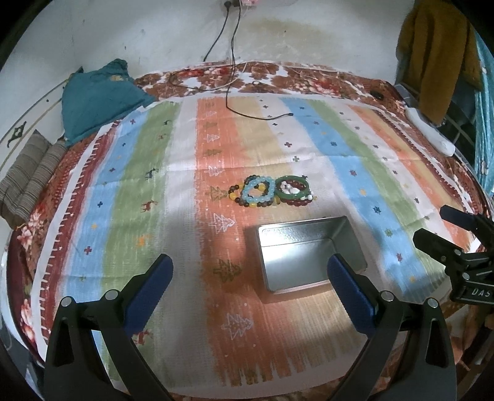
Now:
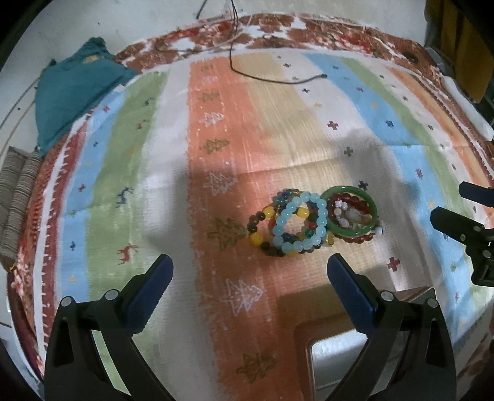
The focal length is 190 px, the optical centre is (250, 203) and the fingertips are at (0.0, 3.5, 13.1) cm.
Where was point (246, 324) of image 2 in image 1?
[223, 239]
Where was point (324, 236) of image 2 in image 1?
[273, 197]
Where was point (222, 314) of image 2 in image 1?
[208, 232]
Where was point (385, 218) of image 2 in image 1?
[318, 194]
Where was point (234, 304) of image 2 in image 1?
[216, 227]
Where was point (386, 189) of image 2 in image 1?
[320, 179]
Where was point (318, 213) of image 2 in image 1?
[269, 185]
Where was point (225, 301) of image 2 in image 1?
[211, 225]
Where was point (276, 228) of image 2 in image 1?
[244, 191]
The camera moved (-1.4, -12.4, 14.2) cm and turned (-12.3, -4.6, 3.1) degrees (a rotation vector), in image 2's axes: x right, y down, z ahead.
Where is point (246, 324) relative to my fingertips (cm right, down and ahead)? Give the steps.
In image 1: (223, 239)
Lens distortion: too large to triangulate
Depth ≈ 15.9 cm
Right of the camera ≈ -0.4 cm
Down from the camera ≈ 11.9 cm
From the fingertips = (right, down, depth) - fingertips = (-0.4, 11.9, 15.9) - (0.0, 3.5, 13.1) = (-0.4, 8.4, 2.8) cm
Between the fingers? no
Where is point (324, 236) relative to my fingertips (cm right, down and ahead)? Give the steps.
In image 1: (273, 197)
Lens distortion: small
Corrected for the turn = (273, 197) rotated by (12.3, 4.6, -3.1) degrees = (288, 153)
Shift in y = 153 - 236 = -83 px
Pixels from centre = 153 - 203 = -50 px
Depth = (focal length × move down - pixels from centre × move ahead) / shift = (190 × (-12.4) - (-50) × 14.2) / (-83) = (-2356 - (-710)) / (-83) = -1646 / (-83) = 19.8 cm
Right of the camera ≈ 8.3 cm
Down from the camera ≈ 3.6 cm
From the fingertips = (right, down, depth) - fingertips = (8.3, 3.6, 19.8) - (0.0, 3.5, 13.1) = (8.3, 0.1, 6.7) cm
Between the fingers? no
